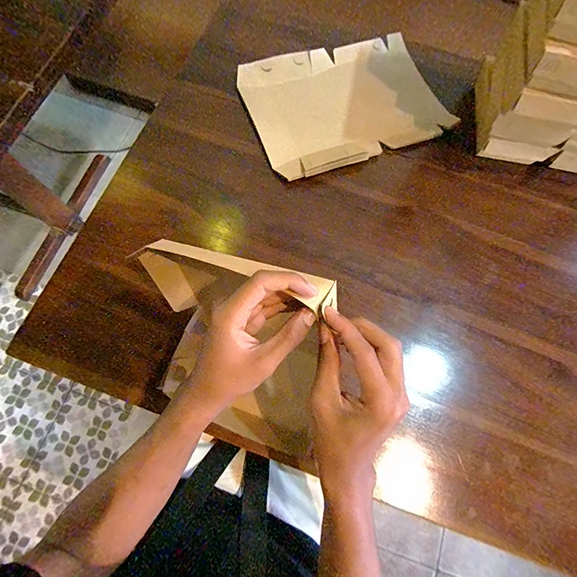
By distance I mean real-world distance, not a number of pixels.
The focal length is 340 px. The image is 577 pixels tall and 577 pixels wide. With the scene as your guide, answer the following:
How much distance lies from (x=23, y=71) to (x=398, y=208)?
0.679 meters

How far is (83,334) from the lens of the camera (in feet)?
1.536

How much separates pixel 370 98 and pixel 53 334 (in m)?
0.623

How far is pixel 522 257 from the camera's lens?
52.9 cm

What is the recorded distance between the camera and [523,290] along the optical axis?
51.3cm

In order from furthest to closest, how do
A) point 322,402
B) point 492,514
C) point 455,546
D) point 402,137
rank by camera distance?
point 455,546
point 402,137
point 492,514
point 322,402

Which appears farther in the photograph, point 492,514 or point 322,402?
point 492,514

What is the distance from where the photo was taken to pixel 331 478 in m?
0.289

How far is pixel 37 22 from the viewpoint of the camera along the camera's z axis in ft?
1.837

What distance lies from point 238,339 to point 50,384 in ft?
3.975

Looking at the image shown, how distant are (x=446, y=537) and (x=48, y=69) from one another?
1520mm

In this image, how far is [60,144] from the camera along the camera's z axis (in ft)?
4.946

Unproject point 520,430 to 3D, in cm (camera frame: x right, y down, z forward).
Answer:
(30.0, 18.4, 44.4)

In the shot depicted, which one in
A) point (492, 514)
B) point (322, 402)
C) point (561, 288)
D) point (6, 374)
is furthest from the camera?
point (6, 374)

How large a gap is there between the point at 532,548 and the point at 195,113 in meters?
0.748

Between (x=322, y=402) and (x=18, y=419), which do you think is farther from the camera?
(x=18, y=419)

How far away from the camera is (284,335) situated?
0.925 ft

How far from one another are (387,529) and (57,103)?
1.987 metres

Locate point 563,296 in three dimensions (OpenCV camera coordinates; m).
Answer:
(0.406, 0.011, 0.505)

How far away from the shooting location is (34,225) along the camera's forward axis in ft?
4.251

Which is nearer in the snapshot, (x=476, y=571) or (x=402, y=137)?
(x=402, y=137)

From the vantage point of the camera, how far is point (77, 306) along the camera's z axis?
1.528 feet

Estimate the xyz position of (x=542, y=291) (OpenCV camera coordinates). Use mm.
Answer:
(379, 4, 512)
